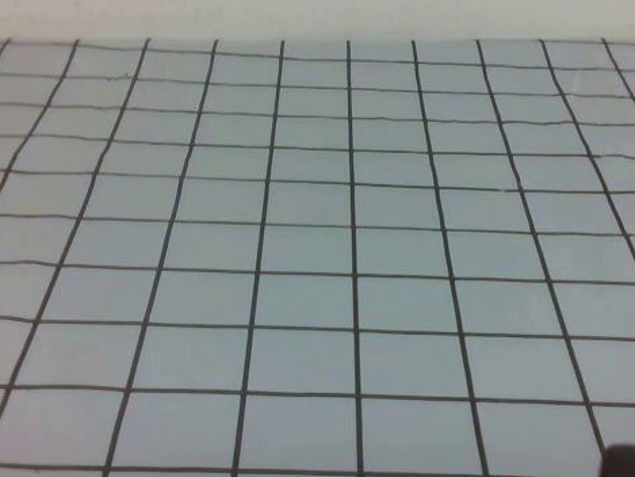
Operator: What is the true 3D distance from pixel x=559, y=4 to pixel x=23, y=220?
1: 27.3 inches 2: 46.2 inches 3: 16.1 inches
Robot: 3: 16.1 inches
Operator: Find out if pixel x=23, y=220 is farther than 9.5 inches from the camera
1: No 2: Yes
Robot: 2: Yes
Operator: Of pixel x=559, y=4 and pixel x=354, y=133, which lies nearer to the camera?
1: pixel x=559, y=4 2: pixel x=354, y=133
Robot: 2: pixel x=354, y=133
Operator: What is the depth value of pixel x=389, y=73?
1: 23.1 inches 2: 40.9 inches
Robot: 1: 23.1 inches
Operator: Ranking pixel x=215, y=275 and pixel x=253, y=107 by distance from the camera, which comes out farther?
1: pixel x=215, y=275 2: pixel x=253, y=107
Robot: 2: pixel x=253, y=107
Operator: Pixel x=153, y=415 — depth?
1: 28.8 inches 2: 13.5 inches 3: 61.2 inches
Robot: 2: 13.5 inches
Operator: I'd like to know the distance between pixel x=153, y=415 and pixel x=354, y=133.
1: 9.8 inches 2: 4.7 inches 3: 2.3 inches
Robot: 1: 9.8 inches
